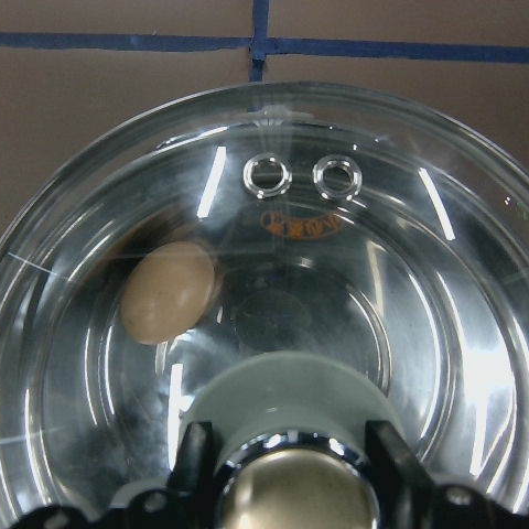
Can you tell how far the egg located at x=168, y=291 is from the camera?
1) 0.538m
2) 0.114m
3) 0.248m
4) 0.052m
3
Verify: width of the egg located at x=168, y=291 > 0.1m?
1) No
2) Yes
1
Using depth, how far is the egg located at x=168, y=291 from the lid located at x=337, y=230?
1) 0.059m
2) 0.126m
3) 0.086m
3
